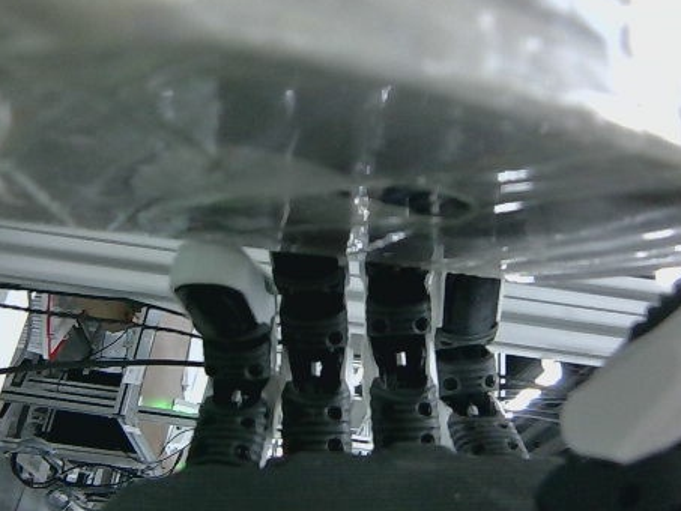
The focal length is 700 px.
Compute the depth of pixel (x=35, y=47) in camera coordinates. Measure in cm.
about 7.4 centimetres
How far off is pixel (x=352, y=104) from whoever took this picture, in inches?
about 3.2 inches
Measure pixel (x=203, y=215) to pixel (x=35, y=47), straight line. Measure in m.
about 0.052 metres
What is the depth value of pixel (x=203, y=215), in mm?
about 123 millimetres
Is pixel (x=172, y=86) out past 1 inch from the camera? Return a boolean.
true
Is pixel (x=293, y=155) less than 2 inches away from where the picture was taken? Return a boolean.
false
